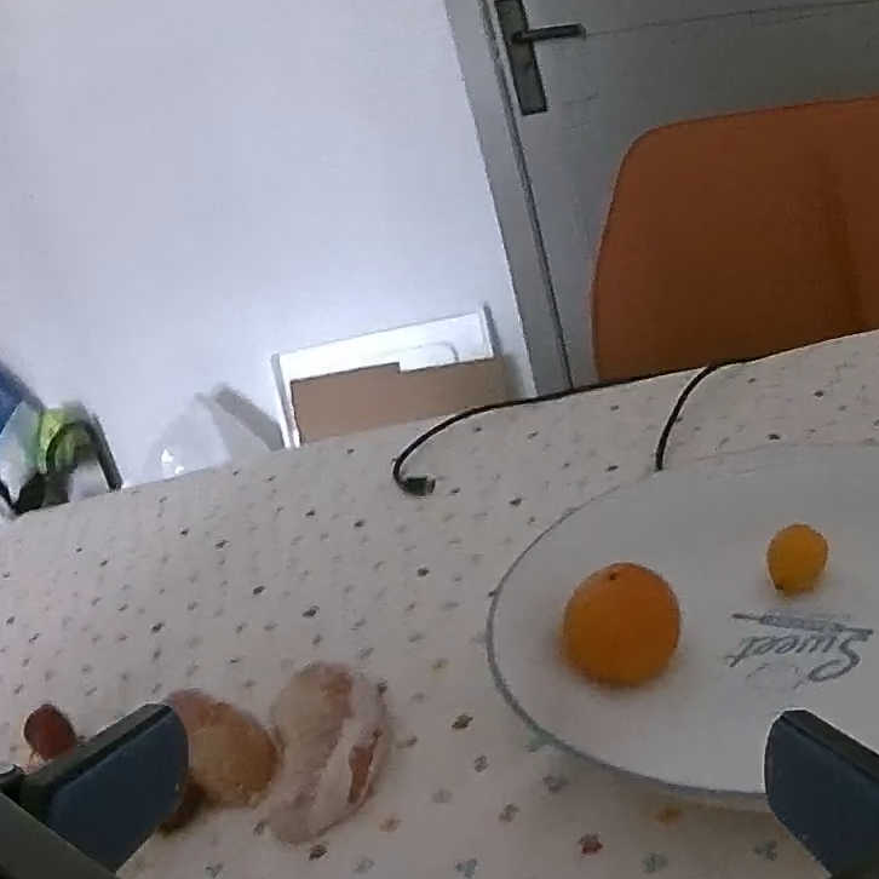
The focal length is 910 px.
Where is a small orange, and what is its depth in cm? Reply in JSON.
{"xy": [624, 614], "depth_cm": 29.2}
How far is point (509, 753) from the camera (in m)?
0.293
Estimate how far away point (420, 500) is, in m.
0.494
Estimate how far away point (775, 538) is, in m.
0.325
